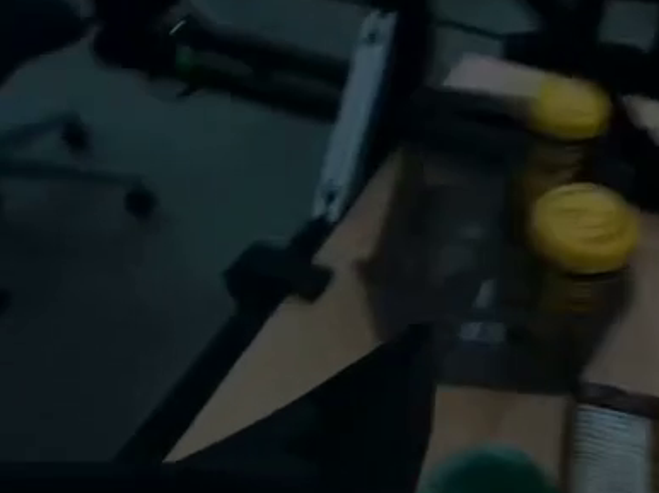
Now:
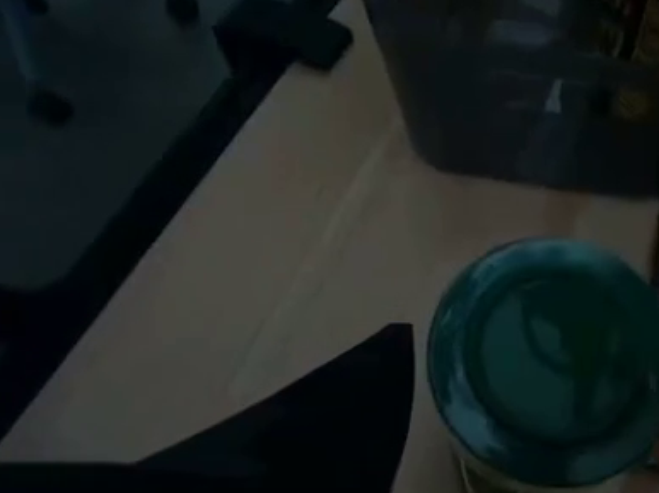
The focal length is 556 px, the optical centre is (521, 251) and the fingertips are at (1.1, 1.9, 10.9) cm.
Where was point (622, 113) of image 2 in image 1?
[535, 338]
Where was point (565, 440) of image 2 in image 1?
out of view
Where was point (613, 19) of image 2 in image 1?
[522, 280]
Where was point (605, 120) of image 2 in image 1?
[522, 345]
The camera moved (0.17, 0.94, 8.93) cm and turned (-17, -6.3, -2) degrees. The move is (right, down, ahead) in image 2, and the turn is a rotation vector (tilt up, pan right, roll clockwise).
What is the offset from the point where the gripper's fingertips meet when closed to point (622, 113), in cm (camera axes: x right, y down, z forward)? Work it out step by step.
Match in image 1: (535, 338)
Lens distortion: small
Corrected for the turn = (535, 338) rotated by (17, 6.3, 2) degrees = (597, 173)
Disparity in y = 173 - 113 = 60 px
Pixels from centre = 173 - 251 = -78 px
Depth = (focal length * move down - pixels from centre * move ahead) / disparity = (556 * 0.94 - (-78) * 8.93) / 60 = (522.64 - (-696.54)) / 60 = 1219.18 / 60 = 20.3 cm
Right of the camera = (x - centre x) * depth / focal length = (622 - 521) * 20.3 / 556 = 3.7 cm
Down from the camera = (y - centre y) * depth / focal length = (113 - 251) * 20.3 / 556 = -5.0 cm
Offset = (right, down, depth) - fingertips = (3.7, -5.0, 20.3) - (1.1, 1.9, 10.9) = (2.6, -6.9, 9.4) cm
Between the fingers? no
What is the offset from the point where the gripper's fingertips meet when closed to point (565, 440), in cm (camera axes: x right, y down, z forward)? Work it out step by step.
Match in image 1: out of view, so can't triangulate
Estimated depth: about 9.1 cm
Right of the camera = (x - centre x) * depth / focal length = (565 - 521) * 9.1 / 556 = 0.7 cm
Down from the camera = (y - centre y) * depth / focal length = (440 - 251) * 9.1 / 556 = 3.1 cm
Offset = (right, down, depth) - fingertips = (0.7, 3.1, 9.1) - (1.1, 1.9, 10.9) = (-0.4, 1.2, -1.8) cm
Between the fingers? yes
